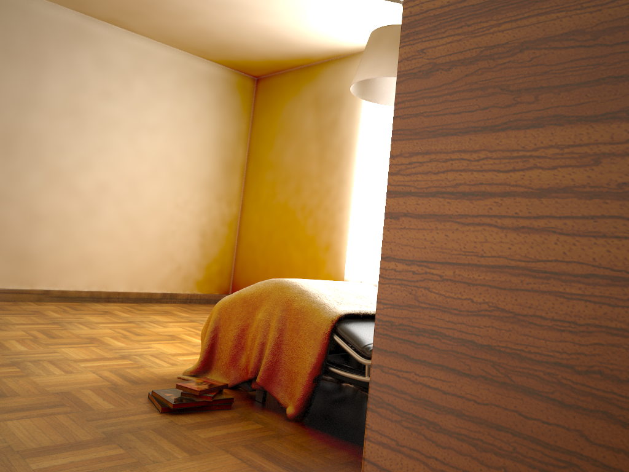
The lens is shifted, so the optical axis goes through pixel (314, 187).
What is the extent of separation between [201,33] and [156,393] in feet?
11.7

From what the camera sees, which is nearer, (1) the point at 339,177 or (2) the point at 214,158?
(1) the point at 339,177

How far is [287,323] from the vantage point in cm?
220

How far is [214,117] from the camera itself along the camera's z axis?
564 centimetres

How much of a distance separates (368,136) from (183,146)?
1.95 metres

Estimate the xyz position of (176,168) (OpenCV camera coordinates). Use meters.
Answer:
(-1.36, -0.19, 5.33)

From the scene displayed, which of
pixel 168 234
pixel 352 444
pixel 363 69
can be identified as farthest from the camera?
pixel 168 234

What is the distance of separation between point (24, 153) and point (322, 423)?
3.52 meters

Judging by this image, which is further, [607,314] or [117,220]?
[117,220]

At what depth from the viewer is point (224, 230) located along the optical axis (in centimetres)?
571

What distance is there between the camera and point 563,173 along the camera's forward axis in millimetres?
194

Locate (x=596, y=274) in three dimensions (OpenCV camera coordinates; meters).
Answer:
(0.09, 0.03, 0.18)

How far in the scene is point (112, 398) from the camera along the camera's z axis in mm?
2089

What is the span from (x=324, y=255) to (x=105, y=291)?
1.97m

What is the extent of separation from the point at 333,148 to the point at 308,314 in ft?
9.74

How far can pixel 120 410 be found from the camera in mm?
1964

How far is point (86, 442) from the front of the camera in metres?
1.63

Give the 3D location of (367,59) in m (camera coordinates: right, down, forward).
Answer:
(0.24, -0.57, 2.44)

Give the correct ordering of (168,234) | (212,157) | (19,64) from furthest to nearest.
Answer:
(212,157), (168,234), (19,64)

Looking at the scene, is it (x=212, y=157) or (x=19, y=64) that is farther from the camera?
(x=212, y=157)

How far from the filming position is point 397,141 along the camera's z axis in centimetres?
25

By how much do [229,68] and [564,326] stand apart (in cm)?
583

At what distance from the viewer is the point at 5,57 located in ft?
14.1
